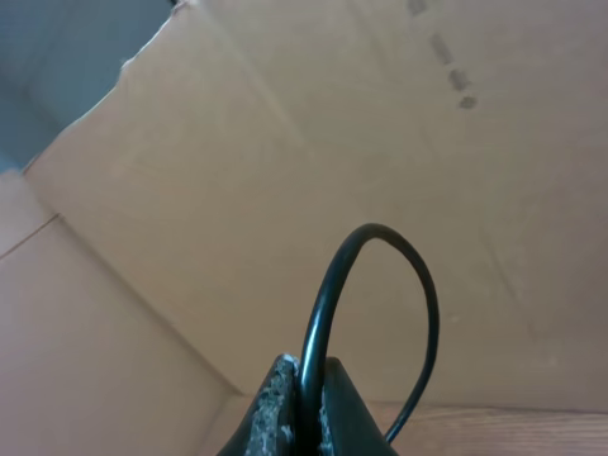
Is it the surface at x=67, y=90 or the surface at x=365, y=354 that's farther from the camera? surface at x=67, y=90
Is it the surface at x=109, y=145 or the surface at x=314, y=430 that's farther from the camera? surface at x=109, y=145
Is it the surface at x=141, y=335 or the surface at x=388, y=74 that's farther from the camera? surface at x=141, y=335
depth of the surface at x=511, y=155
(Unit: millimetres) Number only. 396
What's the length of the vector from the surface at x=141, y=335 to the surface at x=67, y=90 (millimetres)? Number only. 3369
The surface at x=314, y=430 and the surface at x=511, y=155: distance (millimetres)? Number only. 394
